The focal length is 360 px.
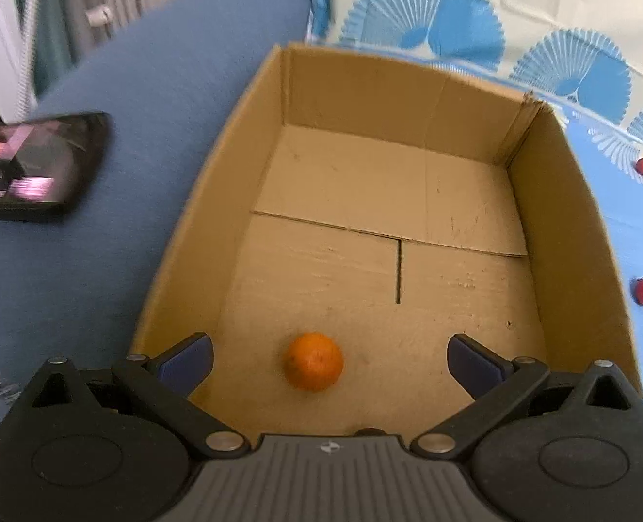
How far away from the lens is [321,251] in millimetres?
306

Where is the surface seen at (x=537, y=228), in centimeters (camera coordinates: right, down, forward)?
(20.8, -3.0, 30.3)

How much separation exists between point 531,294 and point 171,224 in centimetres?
30.2

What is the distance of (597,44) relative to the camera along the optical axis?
398 mm

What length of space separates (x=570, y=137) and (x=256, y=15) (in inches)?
19.93

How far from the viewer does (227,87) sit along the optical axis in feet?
0.882

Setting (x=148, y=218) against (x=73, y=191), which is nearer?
(x=73, y=191)

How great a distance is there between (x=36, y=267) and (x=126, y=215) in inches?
2.42

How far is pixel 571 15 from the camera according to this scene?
0.382 meters

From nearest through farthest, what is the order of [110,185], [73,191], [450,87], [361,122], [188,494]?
[188,494]
[73,191]
[110,185]
[450,87]
[361,122]

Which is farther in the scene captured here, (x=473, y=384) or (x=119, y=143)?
(x=119, y=143)

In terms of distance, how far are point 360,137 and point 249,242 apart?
0.177 meters

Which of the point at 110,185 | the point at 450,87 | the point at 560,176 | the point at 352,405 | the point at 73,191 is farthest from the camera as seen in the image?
the point at 450,87

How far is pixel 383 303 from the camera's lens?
285 millimetres

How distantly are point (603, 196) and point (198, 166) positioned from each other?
528mm

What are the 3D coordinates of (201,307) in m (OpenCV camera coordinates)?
(-0.077, 0.030, 0.221)

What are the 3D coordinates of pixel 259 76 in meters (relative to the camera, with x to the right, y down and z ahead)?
(-0.052, -0.149, 0.263)

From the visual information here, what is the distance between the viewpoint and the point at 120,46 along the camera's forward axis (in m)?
0.252

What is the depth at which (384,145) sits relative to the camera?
376mm

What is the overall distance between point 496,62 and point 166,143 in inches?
21.37

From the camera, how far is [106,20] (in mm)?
463

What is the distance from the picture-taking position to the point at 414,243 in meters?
0.316

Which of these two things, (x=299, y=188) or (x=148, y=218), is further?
(x=299, y=188)
